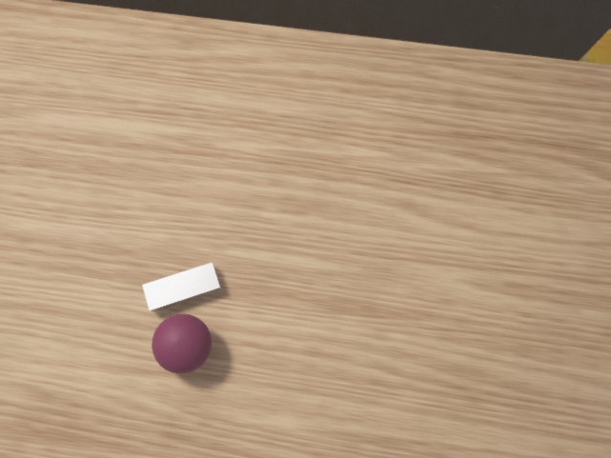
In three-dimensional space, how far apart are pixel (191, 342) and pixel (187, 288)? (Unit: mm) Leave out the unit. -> 67
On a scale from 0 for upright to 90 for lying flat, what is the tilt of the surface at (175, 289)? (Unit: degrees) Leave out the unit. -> 90
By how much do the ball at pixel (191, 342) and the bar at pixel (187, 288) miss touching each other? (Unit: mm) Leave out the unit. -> 16
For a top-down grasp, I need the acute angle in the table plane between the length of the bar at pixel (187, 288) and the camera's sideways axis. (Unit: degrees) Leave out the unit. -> 19
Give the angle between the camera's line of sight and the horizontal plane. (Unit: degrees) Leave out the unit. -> 73
